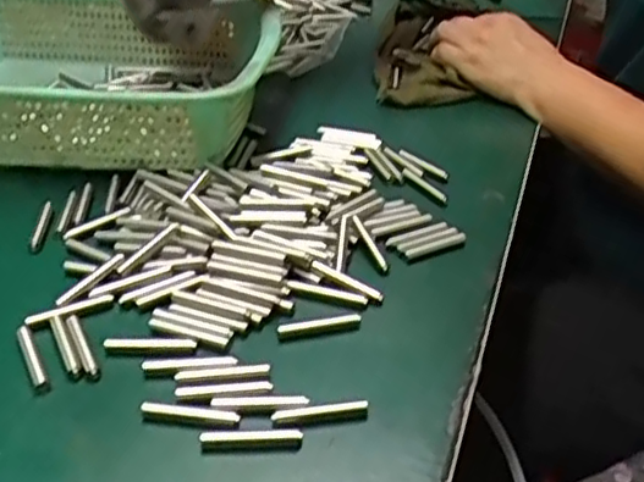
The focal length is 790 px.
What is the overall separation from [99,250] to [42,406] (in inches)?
5.10

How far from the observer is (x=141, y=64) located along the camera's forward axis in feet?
2.43

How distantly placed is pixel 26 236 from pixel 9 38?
29.8cm

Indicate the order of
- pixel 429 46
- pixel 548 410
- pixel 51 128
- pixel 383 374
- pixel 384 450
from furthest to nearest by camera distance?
pixel 429 46
pixel 548 410
pixel 51 128
pixel 383 374
pixel 384 450

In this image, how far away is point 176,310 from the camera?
45.6cm

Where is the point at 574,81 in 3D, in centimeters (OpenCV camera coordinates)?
(22.3, -14.1, 68.5)

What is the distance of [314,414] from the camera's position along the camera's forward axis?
39.2 cm

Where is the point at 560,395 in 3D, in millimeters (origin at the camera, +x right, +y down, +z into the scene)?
(210, 137, 677)

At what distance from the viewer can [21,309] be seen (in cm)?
46.2

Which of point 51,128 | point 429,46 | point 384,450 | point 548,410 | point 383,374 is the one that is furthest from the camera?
point 429,46

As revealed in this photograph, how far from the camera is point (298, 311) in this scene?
0.47m

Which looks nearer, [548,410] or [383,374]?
[383,374]

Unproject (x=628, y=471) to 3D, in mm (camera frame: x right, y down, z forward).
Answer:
(112, 84, 278)

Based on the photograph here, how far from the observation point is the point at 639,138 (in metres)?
0.62

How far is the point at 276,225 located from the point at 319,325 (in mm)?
88

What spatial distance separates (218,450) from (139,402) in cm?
5.3

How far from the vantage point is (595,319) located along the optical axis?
2.174ft

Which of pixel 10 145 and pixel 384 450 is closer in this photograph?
pixel 384 450

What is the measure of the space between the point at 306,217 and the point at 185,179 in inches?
4.23

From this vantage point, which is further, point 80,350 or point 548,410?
point 548,410

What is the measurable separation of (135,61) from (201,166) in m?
0.22

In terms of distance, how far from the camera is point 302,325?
452 millimetres

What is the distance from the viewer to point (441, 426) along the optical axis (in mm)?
394
